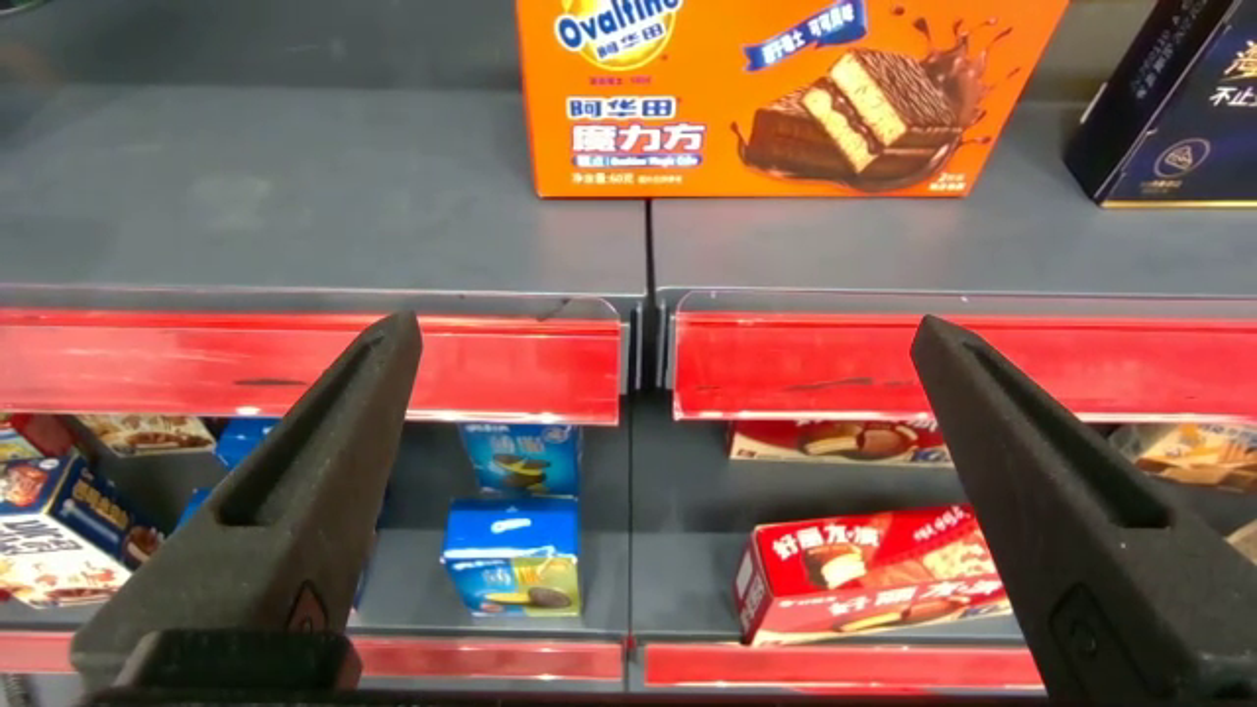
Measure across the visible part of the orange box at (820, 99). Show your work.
Physical size ≈ 17.9 cm
Opposite edges: (527, 99), (1016, 99)
Apparent size = 1016 − 527 = 489 px
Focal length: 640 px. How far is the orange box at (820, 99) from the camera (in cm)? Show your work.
Depth = focal length × physical size / apparent size = 640 × 17.9 / 489 = 23.4 cm
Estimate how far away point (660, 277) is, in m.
0.239
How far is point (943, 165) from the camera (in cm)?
25.7
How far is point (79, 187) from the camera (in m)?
0.267
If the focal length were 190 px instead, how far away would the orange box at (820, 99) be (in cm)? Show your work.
Depth = focal length × physical size / apparent size = 190 × 17.9 / 489 = 7.0 cm
